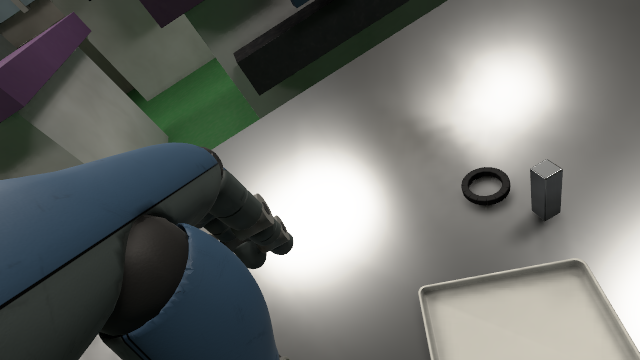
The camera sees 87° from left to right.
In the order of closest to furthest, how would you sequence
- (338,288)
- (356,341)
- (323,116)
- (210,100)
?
1. (356,341)
2. (338,288)
3. (323,116)
4. (210,100)

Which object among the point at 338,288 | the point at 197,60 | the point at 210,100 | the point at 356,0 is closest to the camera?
the point at 338,288

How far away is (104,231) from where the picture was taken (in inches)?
3.59

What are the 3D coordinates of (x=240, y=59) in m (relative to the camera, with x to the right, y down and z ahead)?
(-0.420, -0.637, 1.784)

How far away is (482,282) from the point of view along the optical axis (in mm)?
424

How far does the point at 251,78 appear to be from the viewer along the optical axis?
1.85 meters

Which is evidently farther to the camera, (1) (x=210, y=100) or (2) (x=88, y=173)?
(1) (x=210, y=100)

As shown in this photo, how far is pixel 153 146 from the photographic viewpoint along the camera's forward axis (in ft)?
0.50

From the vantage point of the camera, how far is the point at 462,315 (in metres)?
0.41

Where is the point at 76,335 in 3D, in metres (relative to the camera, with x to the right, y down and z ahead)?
(-0.056, 0.036, 0.078)

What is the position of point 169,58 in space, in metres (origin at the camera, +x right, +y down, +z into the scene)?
(-1.922, -1.551, 4.309)

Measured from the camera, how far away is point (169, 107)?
397.5 cm

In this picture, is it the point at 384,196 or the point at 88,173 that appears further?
the point at 384,196

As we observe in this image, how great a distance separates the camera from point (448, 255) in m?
0.47

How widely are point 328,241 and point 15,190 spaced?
51.7cm

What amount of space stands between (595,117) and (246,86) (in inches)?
73.34

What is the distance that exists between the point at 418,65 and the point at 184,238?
2.637ft

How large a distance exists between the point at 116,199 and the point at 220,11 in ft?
6.53

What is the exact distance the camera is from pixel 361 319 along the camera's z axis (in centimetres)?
46.8

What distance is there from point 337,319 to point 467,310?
17.5cm

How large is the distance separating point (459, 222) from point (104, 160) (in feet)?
1.57

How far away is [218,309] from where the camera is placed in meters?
0.11
